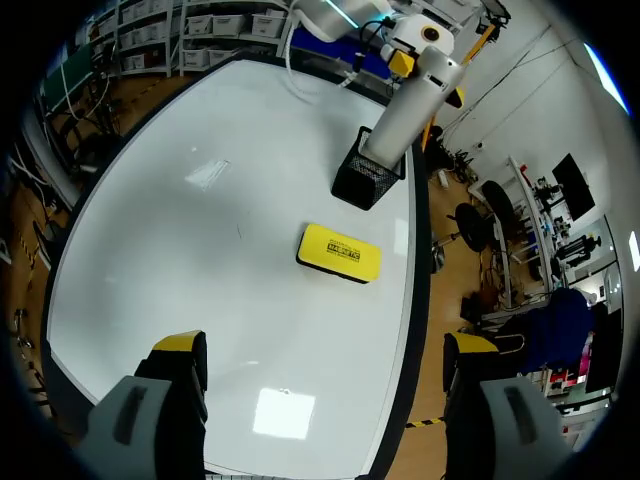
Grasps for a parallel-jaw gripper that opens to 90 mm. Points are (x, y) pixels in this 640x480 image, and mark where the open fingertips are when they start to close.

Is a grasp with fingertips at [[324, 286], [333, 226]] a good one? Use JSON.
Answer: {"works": true}

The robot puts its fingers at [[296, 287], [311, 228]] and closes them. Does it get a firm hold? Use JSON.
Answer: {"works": false, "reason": "off_balance"}

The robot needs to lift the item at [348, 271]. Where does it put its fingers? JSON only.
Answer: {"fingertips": [[335, 289], [344, 231]]}

